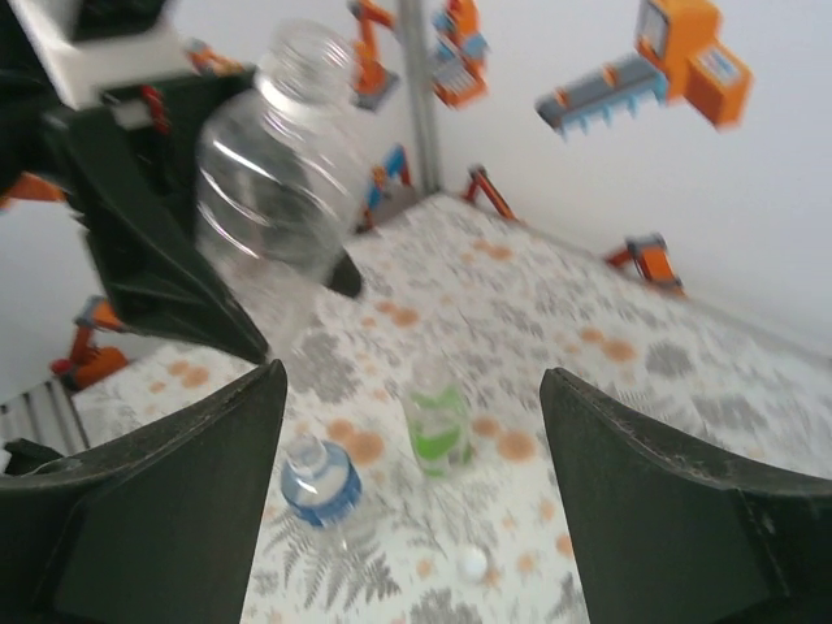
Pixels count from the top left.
Query: is the small green-tinted bottle at x=436, y=416 within 80 cm of the gripper fingertips, measured straight-line?
[A] Yes
[B] No
Result: A
Query: As pictured, are the gripper fingers to the left or the right of the shorter blue-label bottle at x=319, y=482?
[A] left
[B] right
Result: B
